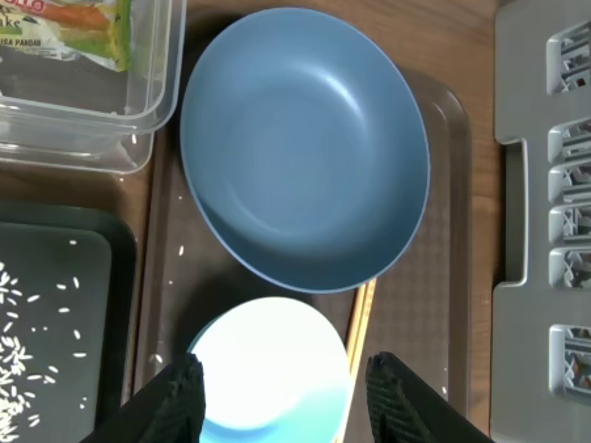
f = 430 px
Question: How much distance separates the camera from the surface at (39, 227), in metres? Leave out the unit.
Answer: 0.251

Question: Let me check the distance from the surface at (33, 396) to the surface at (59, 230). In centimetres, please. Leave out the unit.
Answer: 9.9

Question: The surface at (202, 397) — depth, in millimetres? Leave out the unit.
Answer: 95

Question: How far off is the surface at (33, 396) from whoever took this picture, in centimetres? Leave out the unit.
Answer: 24.3

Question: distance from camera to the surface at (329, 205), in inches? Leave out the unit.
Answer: 13.9

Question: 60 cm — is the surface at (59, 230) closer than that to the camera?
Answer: Yep

